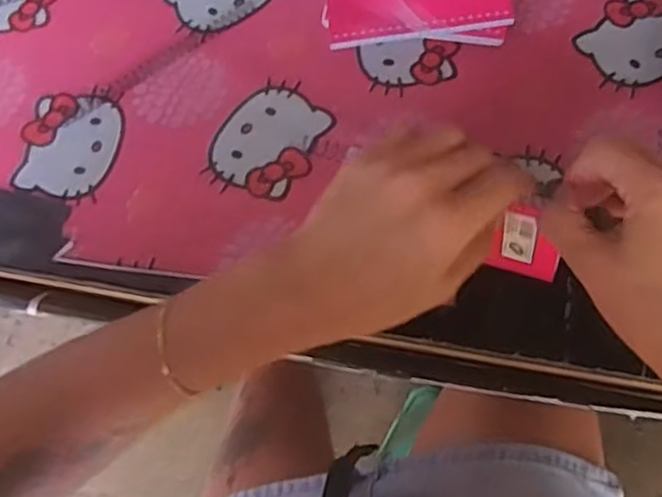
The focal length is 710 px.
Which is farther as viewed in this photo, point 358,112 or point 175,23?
point 175,23

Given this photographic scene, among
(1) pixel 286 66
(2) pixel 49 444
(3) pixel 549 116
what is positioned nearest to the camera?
(2) pixel 49 444

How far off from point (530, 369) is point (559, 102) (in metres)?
0.184

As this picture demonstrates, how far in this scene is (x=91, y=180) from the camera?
0.524 m

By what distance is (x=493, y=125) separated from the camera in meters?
0.479

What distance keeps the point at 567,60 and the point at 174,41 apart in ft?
0.970

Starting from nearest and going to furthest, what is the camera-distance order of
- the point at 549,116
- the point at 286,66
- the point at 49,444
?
the point at 49,444 → the point at 549,116 → the point at 286,66

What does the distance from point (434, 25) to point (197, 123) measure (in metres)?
0.184

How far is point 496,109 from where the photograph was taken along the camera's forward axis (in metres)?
0.482

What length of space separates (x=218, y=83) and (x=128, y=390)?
0.247 metres

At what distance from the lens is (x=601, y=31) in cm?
48.2

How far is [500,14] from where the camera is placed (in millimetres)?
471

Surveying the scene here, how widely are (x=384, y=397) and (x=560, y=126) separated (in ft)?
3.003

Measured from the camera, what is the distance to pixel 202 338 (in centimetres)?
35.4

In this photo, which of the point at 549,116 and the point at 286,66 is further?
the point at 286,66

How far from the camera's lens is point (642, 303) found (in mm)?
319

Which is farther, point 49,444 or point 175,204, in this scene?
point 175,204

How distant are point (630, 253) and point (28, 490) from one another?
0.299m

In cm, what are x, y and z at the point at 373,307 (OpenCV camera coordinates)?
(2.2, 2.6, 33.9)

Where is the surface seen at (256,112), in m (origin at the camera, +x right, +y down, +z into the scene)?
(-0.051, -0.101, 0.516)

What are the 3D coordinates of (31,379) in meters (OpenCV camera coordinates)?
(-0.143, 0.060, 0.385)

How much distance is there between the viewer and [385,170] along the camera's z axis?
0.344 meters

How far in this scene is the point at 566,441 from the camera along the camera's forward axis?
0.620 meters
